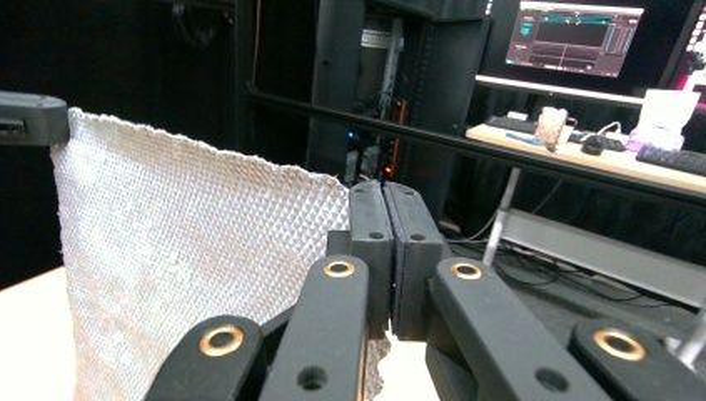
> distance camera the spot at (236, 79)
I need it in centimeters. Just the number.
138.4
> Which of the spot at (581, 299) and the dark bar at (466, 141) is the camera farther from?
spot at (581, 299)
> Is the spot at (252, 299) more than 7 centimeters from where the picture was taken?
yes
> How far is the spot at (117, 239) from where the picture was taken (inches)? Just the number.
7.8
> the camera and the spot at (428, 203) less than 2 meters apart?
yes
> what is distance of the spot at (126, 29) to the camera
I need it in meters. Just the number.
1.155
